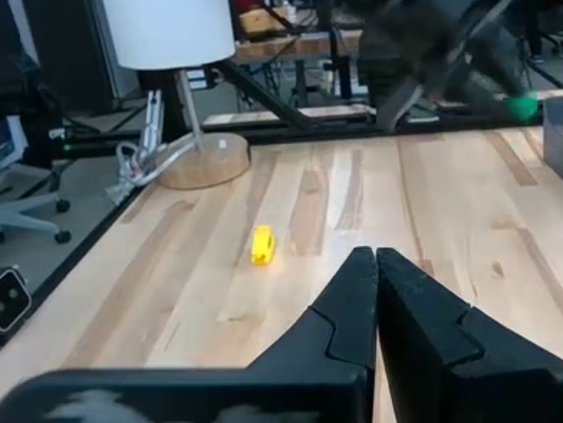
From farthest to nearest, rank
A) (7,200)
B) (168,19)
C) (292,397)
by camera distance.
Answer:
(7,200) > (168,19) > (292,397)

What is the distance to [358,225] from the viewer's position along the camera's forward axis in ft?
1.744

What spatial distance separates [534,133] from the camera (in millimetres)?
682

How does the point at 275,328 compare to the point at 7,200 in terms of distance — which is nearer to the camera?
the point at 275,328

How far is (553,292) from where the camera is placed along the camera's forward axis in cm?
38.4

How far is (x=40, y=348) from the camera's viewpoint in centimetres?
43.7

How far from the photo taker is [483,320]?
0.069 m

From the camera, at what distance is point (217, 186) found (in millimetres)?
678

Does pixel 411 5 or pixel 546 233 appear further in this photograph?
pixel 546 233

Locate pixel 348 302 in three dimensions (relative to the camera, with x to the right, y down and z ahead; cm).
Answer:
(1.1, 1.5, 7.6)

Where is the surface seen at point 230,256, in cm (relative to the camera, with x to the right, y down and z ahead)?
(-5.3, 4.8, 51.7)

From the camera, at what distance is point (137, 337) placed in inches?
16.86

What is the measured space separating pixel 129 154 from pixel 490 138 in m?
0.554

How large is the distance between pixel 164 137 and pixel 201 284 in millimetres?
396

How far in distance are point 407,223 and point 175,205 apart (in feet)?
1.019

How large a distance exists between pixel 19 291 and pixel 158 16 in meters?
0.343

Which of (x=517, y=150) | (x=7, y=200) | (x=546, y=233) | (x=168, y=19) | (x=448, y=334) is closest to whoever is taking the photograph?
(x=448, y=334)

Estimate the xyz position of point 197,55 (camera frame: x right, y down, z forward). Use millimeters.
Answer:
(-106, -200, 609)

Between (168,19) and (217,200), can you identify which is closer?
(168,19)

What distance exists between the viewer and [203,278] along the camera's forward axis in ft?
1.608

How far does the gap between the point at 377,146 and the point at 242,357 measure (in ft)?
1.453

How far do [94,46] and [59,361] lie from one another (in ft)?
12.454

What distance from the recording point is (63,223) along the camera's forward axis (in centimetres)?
252.6
